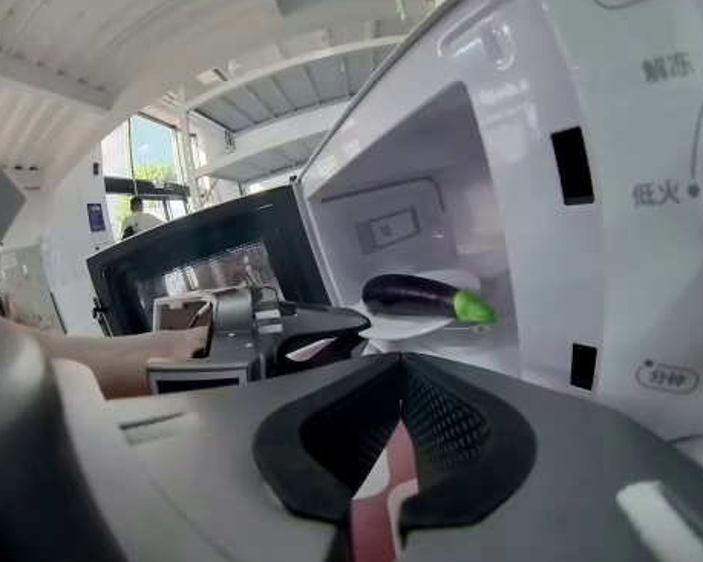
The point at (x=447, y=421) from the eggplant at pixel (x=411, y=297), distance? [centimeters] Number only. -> 14.3
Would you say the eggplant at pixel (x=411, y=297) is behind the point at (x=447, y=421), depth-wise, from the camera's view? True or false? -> True.
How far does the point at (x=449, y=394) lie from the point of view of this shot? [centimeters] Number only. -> 7.3
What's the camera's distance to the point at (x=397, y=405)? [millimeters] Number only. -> 105
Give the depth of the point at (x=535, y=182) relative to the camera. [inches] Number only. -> 2.1
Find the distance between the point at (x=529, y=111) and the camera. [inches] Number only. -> 1.7
